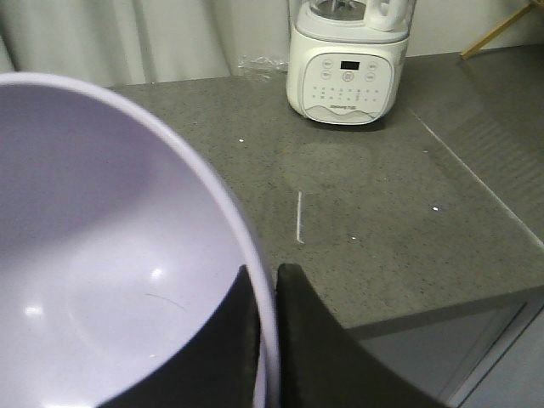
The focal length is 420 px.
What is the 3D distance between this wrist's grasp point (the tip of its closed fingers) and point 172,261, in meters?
0.052

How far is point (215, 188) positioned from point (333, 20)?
67.5cm

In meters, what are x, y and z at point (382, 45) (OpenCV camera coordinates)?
(0.177, -0.232, 0.683)

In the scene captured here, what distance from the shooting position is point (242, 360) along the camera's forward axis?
0.235ft

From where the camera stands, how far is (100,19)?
0.812 metres

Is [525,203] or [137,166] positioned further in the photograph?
[525,203]

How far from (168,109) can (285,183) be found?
31.0 centimetres

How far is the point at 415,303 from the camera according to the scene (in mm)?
499

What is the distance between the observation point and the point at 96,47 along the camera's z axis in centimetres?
83.8

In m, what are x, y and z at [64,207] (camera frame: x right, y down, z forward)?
(-0.076, 0.007, 0.155)

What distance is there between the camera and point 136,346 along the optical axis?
0.160 m

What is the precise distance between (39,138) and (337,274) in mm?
440

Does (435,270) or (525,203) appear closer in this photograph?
(435,270)

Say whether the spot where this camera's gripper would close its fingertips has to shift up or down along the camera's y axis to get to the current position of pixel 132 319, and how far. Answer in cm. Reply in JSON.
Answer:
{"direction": "down", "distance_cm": 1.9}

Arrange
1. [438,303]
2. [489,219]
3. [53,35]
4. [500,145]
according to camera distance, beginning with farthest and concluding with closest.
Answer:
[53,35] → [500,145] → [489,219] → [438,303]

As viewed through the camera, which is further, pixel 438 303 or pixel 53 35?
pixel 53 35

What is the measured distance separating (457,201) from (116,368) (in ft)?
1.904

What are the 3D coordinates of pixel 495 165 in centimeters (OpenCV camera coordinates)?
(35.5, -3.8, 67.5)

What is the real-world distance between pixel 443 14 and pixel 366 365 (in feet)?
3.344

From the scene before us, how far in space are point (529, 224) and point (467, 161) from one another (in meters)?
0.150

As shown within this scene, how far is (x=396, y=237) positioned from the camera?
57.0 centimetres

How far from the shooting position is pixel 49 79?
0.116m

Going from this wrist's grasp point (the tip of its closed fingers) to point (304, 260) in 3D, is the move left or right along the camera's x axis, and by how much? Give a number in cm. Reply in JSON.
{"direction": "right", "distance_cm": 4.2}

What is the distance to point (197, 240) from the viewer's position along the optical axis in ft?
0.485

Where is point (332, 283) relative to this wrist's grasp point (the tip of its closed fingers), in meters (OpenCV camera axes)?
(0.074, 0.085, 0.397)

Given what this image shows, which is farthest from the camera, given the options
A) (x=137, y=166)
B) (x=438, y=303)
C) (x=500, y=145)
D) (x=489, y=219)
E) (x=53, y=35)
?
(x=53, y=35)

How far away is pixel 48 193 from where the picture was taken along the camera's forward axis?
150mm
